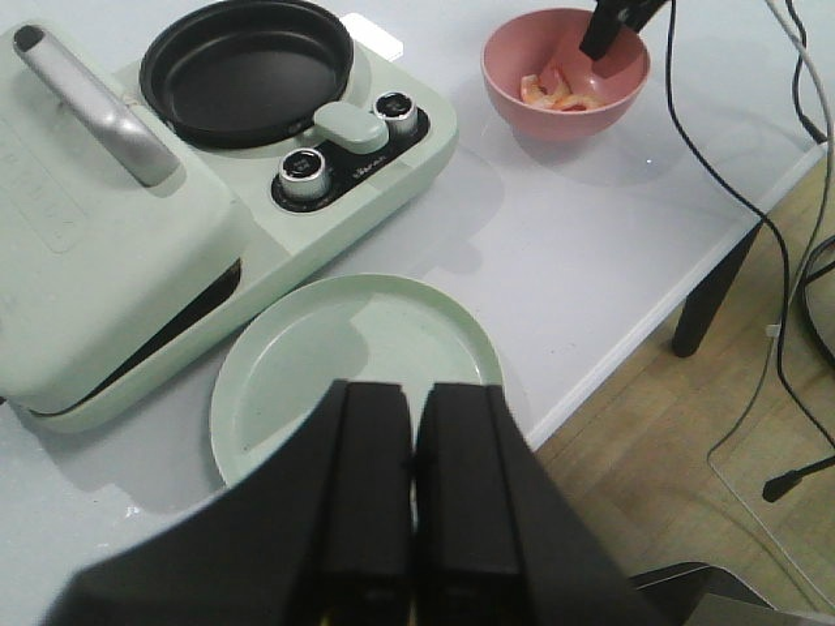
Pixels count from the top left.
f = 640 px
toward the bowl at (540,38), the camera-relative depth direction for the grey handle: farther
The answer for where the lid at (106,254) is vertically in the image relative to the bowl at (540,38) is down.
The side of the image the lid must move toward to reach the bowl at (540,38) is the right.
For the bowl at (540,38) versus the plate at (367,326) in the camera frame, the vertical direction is up.
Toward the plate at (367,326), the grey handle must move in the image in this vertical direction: down.
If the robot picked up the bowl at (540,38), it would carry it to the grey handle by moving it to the left in the frame.
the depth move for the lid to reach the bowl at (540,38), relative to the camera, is farther
